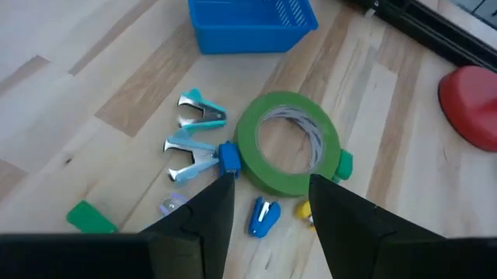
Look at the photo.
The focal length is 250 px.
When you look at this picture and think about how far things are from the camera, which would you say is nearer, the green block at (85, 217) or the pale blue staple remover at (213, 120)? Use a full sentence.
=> Depth-wise, of the green block at (85, 217) and the pale blue staple remover at (213, 120), the nearer is the green block.
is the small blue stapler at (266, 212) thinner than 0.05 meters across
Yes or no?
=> yes
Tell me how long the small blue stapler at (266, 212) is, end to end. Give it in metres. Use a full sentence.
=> At full length, the small blue stapler at (266, 212) measures close to 0.034 meters.
